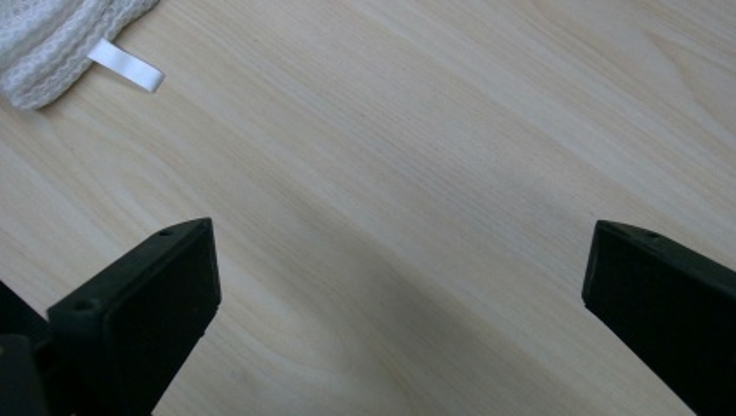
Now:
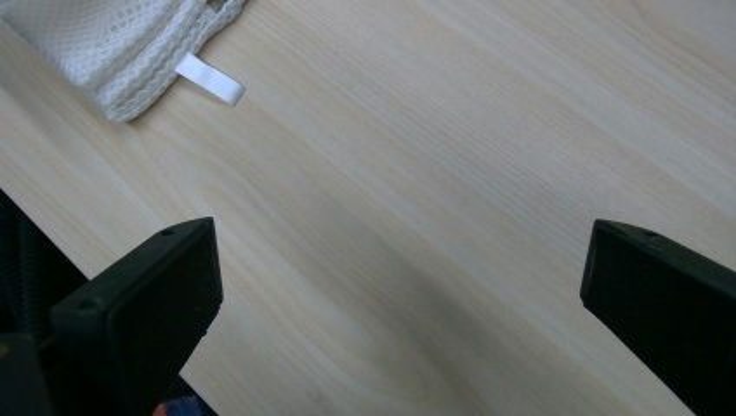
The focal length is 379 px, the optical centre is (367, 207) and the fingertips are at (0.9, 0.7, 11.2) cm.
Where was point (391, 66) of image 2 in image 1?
[309, 52]
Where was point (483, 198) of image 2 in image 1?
[399, 174]
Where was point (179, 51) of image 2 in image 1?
[92, 36]
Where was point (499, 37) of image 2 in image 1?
[410, 24]
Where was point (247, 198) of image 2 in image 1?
[168, 183]
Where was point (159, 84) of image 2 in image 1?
[71, 70]
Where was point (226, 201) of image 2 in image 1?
[147, 187]
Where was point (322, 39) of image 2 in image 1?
[241, 26]
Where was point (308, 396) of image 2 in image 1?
[233, 376]
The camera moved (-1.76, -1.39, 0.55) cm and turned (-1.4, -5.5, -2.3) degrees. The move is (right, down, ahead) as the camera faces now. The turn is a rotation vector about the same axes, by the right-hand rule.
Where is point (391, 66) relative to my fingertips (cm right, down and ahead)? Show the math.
Match in image 1: (309, 52)
Lens distortion: small
With the camera's turn undone = (309, 52) rotated by (1.4, 5.5, 2.3) degrees = (352, 41)
Shift in x = 352 - 391 = -39 px
Pixels from centre = 352 - 367 = -15 px
Depth = (focal length · move right - pixels from centre · move ahead) / shift = (379 · (-1.76) - (-15) · 0.55) / (-39) = (-667.04 - (-8.25)) / (-39) = -658.79 / (-39) = 16.9 cm
Right of the camera = (x - centre x) · depth / focal length = (391 - 367) · 16.9 / 379 = 1.1 cm
Down from the camera = (y - centre y) · depth / focal length = (66 - 207) · 16.9 / 379 = -6.3 cm
From the fingertips = (right, down, depth) - fingertips = (1.1, -6.3, 16.9) - (0.9, 0.7, 11.2) = (0.2, -7.0, 5.7) cm
Between the fingers? no
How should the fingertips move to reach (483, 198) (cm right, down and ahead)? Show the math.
Match in image 1: (399, 174)
Lens distortion: small
With the camera's turn undone = (399, 174) rotated by (1.4, 5.5, 2.3) degrees = (438, 166)
Shift in x = 438 - 483 = -45 px
Pixels from centre = 438 - 367 = 71 px
Depth = (focal length · move right - pixels from centre · move ahead) / shift = (379 · (-1.76) - 71 · 0.55) / (-45) = (-667.04 - 39.05) / (-45) = -706.09 / (-45) = 15.7 cm
Right of the camera = (x - centre x) · depth / focal length = (483 - 367) · 15.7 / 379 = 4.8 cm
Down from the camera = (y - centre y) · depth / focal length = (198 - 207) · 15.7 / 379 = -0.4 cm
From the fingertips = (right, down, depth) - fingertips = (4.8, -0.4, 15.7) - (0.9, 0.7, 11.2) = (3.9, -1.1, 4.5) cm
Between the fingers? no
